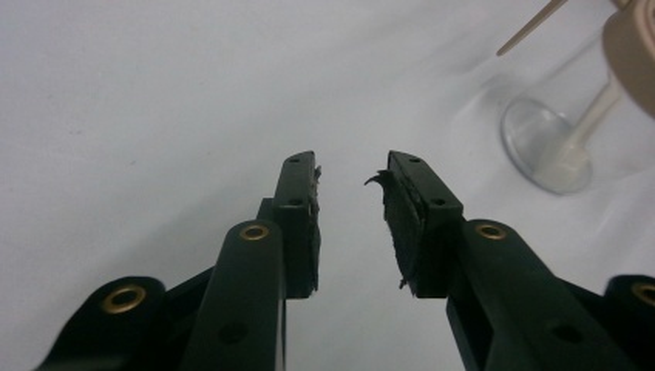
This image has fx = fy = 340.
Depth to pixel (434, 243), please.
3.0 inches
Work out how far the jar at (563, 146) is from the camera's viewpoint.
8.7 inches
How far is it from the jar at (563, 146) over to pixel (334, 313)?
7.4 inches
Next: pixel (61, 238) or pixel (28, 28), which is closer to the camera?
pixel (61, 238)
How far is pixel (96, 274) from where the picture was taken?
5.7 inches
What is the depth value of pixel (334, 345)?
6.2 inches
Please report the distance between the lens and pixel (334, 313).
6.4 inches
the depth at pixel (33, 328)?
5.2 inches
